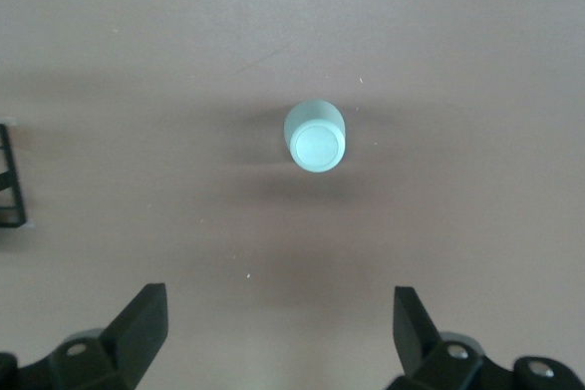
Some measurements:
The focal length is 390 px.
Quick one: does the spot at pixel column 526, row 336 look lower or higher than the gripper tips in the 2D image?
In the 2D image, the spot at pixel column 526, row 336 appears lower than the gripper tips.
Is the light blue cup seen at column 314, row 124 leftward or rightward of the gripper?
Looks like right.
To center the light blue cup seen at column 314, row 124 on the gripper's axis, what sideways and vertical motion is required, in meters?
It's 0.018 meters right and 0.064 meters up.
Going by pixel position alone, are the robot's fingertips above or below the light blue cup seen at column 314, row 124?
In the 2D image, the robot's fingertips are below the light blue cup seen at column 314, row 124.
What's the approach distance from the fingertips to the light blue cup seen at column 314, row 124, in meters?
0.230 meters along the approach axis.
